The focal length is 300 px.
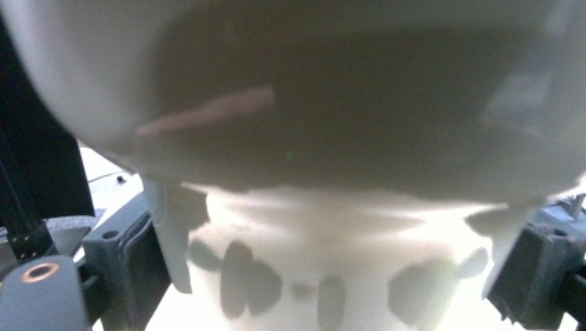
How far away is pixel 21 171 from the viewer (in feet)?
3.846

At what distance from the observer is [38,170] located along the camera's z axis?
46.77 inches

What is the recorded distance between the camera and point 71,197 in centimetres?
128.3
